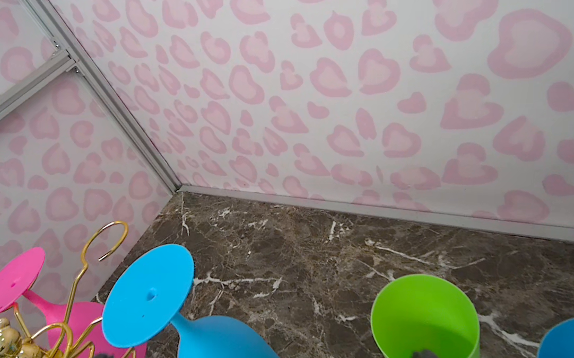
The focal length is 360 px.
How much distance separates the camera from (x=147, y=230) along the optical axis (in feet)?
2.829

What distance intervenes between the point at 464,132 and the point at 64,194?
0.789 meters

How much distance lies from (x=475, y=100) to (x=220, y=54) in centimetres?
37.9

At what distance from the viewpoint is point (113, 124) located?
33.15 inches

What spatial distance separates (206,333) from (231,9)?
16.56 inches

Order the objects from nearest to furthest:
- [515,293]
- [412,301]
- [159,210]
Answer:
[412,301]
[515,293]
[159,210]

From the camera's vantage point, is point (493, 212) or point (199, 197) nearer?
point (493, 212)

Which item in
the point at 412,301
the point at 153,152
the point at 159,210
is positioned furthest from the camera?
the point at 159,210

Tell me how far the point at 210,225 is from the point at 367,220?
344 millimetres

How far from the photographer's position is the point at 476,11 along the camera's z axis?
0.384 metres

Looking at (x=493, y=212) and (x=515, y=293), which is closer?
(x=515, y=293)

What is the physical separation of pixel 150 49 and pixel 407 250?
55.8cm

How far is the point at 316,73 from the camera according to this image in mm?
525

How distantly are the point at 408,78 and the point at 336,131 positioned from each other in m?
0.147

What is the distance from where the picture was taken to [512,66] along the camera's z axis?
0.404 metres

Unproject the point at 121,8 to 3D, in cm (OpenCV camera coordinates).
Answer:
(-30.1, -29.0, 61.5)

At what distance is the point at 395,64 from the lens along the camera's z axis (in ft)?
1.518

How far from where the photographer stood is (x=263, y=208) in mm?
747

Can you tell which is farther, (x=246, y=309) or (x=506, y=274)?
(x=246, y=309)

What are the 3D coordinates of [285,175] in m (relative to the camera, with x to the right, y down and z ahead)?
(-0.006, -0.007, 0.728)

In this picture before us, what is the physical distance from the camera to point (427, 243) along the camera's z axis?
0.550 m

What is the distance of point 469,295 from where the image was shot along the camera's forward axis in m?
0.477

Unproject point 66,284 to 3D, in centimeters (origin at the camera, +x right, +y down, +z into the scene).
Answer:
(-50.5, 22.5, 78.1)
